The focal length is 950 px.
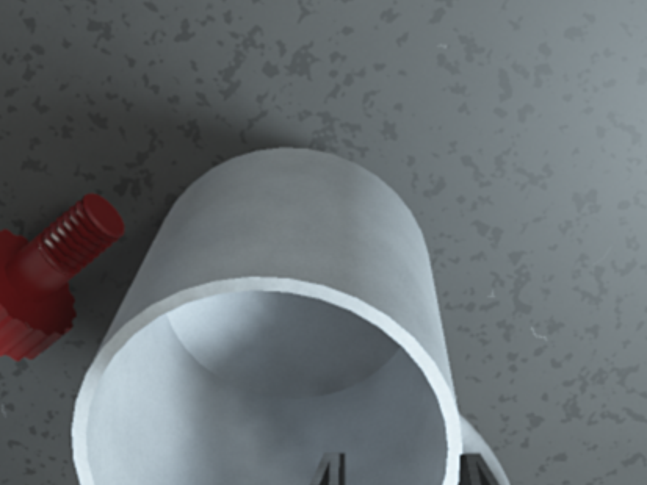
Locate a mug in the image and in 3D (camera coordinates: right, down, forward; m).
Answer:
(276, 376), at (-0.015, 0.042, 0.303)

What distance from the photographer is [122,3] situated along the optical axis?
0.263 meters

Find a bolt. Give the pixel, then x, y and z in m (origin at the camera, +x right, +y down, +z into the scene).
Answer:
(28,279), at (-0.083, 0.010, 0.267)

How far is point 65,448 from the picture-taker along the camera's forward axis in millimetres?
321

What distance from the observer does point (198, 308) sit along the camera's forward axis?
295 mm

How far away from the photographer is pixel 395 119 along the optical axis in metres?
0.274

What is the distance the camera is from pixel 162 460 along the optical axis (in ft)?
0.826

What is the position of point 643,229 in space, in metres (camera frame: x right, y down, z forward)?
(0.096, -0.004, 0.285)

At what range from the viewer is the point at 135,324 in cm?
20.0

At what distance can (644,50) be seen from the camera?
0.865ft

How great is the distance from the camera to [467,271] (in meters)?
0.292
